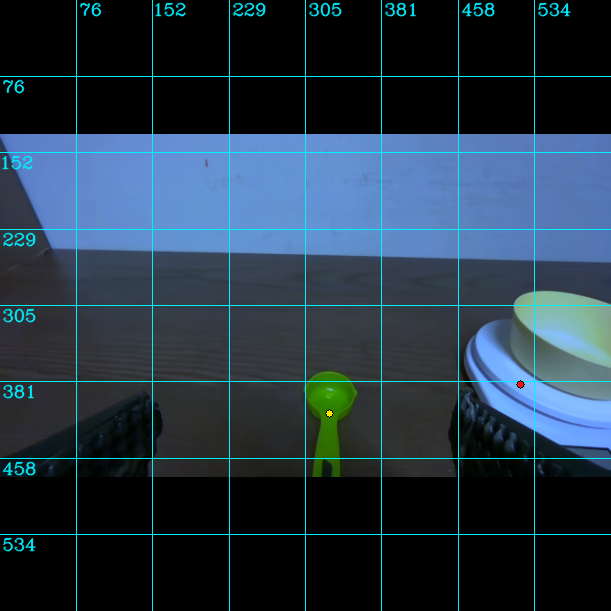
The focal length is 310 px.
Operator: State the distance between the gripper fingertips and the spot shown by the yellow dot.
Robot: about 0.192 metres
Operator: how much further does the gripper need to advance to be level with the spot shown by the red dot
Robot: about 0.150 metres
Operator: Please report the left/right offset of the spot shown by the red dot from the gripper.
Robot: 0.194 metres right
